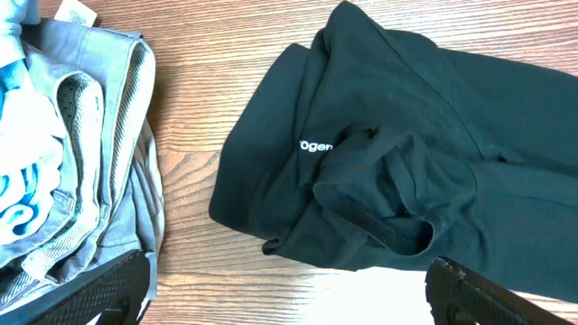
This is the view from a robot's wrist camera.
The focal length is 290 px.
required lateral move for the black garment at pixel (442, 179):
right
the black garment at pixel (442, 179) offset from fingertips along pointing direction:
15.7 cm
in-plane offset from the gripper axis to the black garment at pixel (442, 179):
right: 13.7 cm, down: 5.5 cm
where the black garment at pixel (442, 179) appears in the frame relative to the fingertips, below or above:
above
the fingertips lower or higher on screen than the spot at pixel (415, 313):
higher
